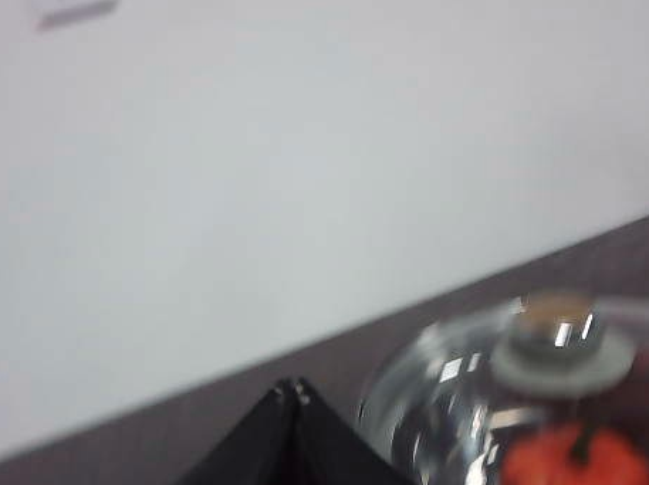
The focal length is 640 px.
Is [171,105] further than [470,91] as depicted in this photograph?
No

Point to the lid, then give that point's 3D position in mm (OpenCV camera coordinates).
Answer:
[551, 396], at (116, 79, 336)

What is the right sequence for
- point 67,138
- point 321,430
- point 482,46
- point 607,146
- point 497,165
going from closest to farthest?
point 321,430 → point 67,138 → point 482,46 → point 497,165 → point 607,146

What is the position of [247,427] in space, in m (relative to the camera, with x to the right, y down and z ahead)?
(-0.013, 0.031, 0.105)

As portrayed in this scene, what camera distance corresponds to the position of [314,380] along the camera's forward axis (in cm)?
75.4

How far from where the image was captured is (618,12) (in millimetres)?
913

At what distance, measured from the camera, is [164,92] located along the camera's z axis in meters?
0.735

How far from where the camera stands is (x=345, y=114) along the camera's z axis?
2.670ft

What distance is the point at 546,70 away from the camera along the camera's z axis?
897 millimetres

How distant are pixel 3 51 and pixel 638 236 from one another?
870 mm

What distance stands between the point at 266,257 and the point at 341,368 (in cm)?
17.2

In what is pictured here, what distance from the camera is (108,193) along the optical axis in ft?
2.421

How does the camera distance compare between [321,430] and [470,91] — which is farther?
[470,91]

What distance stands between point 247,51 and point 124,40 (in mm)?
138

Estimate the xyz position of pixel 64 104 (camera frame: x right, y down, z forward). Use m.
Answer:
(-0.285, -0.152, 0.704)

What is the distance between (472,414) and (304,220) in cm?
42.5

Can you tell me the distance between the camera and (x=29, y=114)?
69.5 cm

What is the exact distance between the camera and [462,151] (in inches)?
34.83

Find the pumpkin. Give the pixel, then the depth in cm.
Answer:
(578,475), 35.7 cm
